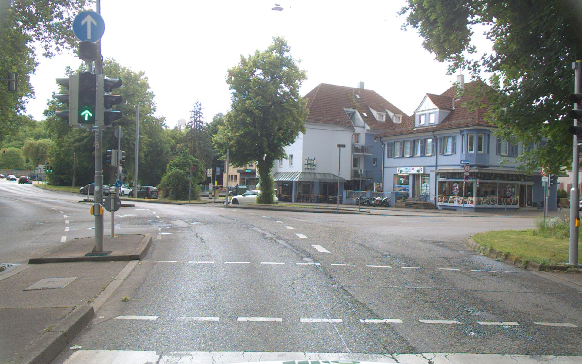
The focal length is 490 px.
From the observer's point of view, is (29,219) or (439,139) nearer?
(29,219)

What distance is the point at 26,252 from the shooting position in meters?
10.9

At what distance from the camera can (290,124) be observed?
3807 cm

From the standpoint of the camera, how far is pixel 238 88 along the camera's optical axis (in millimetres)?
34586

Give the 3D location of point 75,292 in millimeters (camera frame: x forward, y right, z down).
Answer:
(6609, -2974, 1455)

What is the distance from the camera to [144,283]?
7.30 metres

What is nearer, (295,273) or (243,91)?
(295,273)

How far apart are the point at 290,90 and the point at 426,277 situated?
91.5ft

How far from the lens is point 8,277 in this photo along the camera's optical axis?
7.94 metres

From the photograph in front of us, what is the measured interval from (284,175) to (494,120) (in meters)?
45.3

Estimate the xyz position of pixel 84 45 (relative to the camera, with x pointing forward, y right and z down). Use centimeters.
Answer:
(884, -382, -230)

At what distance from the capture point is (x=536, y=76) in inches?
543

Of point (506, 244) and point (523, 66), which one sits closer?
point (506, 244)

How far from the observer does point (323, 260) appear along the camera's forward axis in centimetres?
1007

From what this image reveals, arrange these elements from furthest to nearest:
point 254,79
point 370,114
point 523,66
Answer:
point 370,114, point 254,79, point 523,66

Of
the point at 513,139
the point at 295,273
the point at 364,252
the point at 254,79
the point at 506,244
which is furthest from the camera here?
the point at 254,79

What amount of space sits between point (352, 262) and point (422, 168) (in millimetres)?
40197

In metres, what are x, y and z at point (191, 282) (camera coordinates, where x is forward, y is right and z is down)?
(7.54, -1.61, 1.52)

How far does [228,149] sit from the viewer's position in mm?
38013

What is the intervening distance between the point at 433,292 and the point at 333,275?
5.94ft

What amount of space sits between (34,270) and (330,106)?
53356 mm

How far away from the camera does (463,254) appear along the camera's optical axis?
12.4 metres

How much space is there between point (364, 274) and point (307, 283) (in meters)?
1.36
